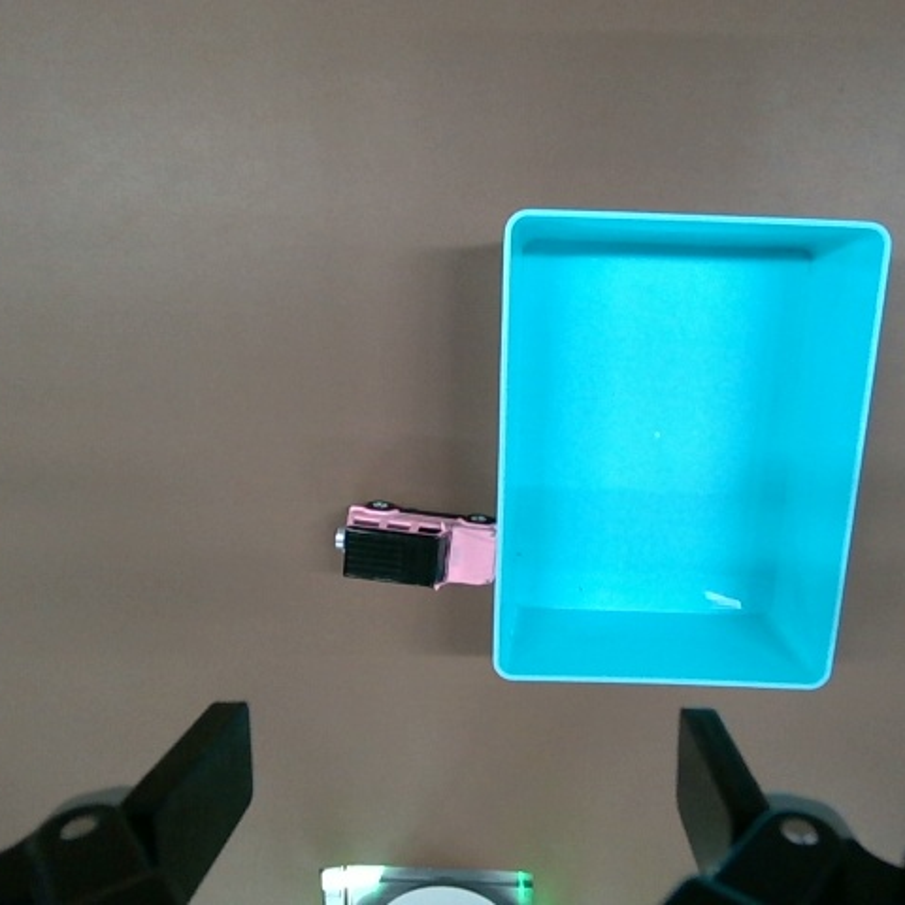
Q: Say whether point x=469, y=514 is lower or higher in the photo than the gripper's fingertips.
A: higher
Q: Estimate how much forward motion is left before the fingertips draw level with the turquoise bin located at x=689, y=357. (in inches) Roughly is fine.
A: 16
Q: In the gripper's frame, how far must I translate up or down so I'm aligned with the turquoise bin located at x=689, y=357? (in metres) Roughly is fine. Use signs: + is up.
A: 0.09
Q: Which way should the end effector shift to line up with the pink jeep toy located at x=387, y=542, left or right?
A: left
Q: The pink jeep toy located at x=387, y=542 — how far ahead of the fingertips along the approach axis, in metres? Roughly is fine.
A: 0.38
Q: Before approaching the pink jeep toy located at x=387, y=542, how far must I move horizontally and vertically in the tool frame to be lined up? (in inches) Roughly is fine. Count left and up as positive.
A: [3, -2]
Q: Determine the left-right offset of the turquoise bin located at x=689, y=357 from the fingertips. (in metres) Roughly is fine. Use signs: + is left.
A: -0.15
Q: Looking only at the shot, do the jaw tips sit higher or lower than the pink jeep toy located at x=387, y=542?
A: lower
